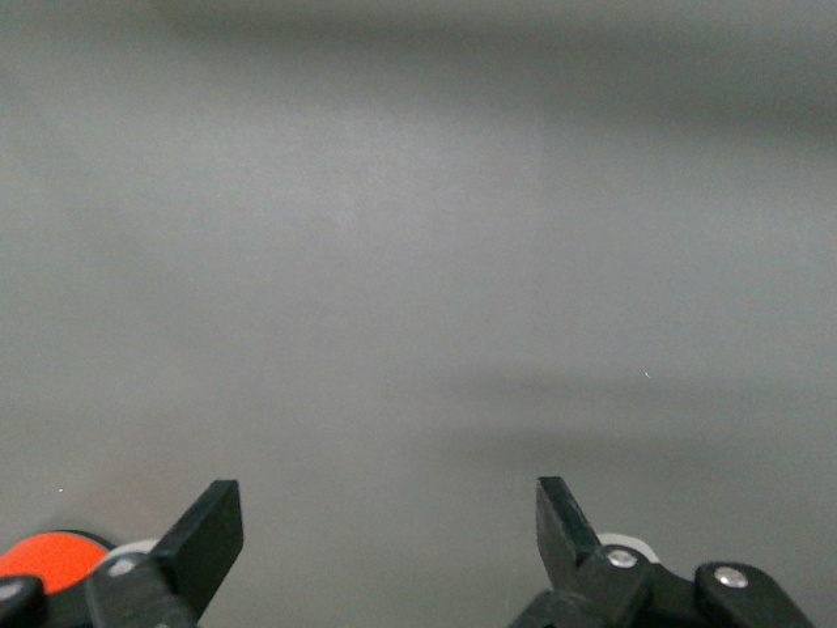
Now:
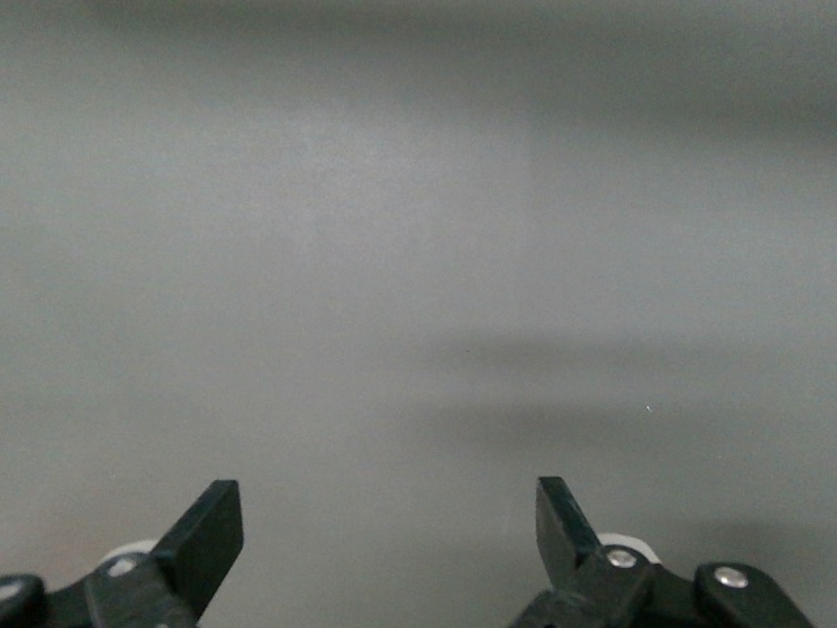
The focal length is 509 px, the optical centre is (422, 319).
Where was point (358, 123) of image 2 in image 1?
[394, 120]
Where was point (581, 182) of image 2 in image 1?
[587, 173]
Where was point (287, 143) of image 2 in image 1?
[331, 136]
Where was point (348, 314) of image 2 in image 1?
[381, 287]
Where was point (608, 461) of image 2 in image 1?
[611, 423]
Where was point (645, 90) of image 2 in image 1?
[644, 93]
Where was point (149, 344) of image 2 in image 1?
[206, 311]
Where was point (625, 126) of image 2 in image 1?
[626, 124]
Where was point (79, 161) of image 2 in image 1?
[153, 151]
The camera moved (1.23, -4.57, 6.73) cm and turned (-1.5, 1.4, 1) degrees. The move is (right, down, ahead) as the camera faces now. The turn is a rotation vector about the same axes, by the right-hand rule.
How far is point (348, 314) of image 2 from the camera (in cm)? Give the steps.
Match in image 1: (381, 287)
Lens distortion: small
Without the rotation = (381, 287) rotated by (1.5, -1.4, -1) degrees = (368, 274)
Disparity in y = 274 - 314 = -40 px
Pixels from centre = 274 - 319 = -45 px
Depth = (focal length * move down - pixels from centre * move ahead) / disparity = (509 * (-4.57) - (-45) * 6.73) / (-40) = (-2326.13 - (-302.85)) / (-40) = -2023.28 / (-40) = 50.6 cm
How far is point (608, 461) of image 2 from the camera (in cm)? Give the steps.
Match in image 1: (611, 423)
Lens distortion: small
Without the rotation = (611, 423) rotated by (1.5, -1.4, -1) degrees = (598, 405)
Disparity in y = 405 - 461 = -56 px
Pixels from centre = 405 - 319 = 86 px
Depth = (focal length * move down - pixels from centre * move ahead) / disparity = (509 * (-4.57) - 86 * 6.73) / (-56) = (-2326.13 - 578.78) / (-56) = -2904.91 / (-56) = 51.9 cm
